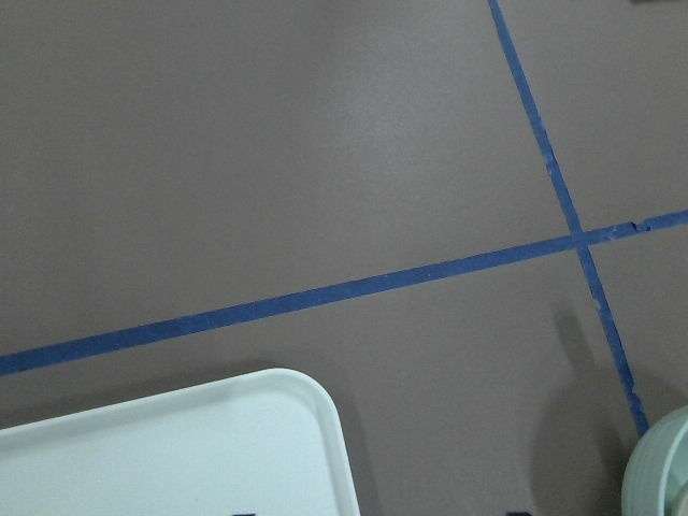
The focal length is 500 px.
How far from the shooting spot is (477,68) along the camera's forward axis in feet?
1.15

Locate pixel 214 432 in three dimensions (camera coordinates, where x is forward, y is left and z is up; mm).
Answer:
(256, 67, -88)

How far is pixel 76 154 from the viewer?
0.905 ft

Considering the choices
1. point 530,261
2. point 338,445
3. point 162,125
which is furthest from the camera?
point 530,261

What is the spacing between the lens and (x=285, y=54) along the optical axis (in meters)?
0.32

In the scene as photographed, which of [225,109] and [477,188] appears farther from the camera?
[477,188]

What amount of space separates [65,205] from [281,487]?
0.19m

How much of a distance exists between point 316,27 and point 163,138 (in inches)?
4.96

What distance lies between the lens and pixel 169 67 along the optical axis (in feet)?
0.98

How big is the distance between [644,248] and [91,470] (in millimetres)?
363

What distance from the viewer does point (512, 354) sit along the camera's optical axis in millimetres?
306

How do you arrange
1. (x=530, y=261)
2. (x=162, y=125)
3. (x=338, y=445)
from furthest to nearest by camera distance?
(x=530, y=261)
(x=162, y=125)
(x=338, y=445)

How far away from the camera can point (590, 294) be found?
1.077ft

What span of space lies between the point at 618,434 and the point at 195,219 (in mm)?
287

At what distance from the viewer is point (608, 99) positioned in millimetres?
370

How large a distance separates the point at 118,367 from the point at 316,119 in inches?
7.18

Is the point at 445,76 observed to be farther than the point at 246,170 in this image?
Yes

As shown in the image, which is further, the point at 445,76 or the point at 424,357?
the point at 445,76

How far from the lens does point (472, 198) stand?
325 millimetres

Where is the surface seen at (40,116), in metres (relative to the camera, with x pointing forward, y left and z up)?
(0.276, 0.169, 0.080)

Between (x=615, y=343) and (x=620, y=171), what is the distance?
0.12 meters

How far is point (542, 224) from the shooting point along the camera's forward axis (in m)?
0.33

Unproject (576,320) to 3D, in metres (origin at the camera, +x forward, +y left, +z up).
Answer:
(0.322, -0.149, -0.039)
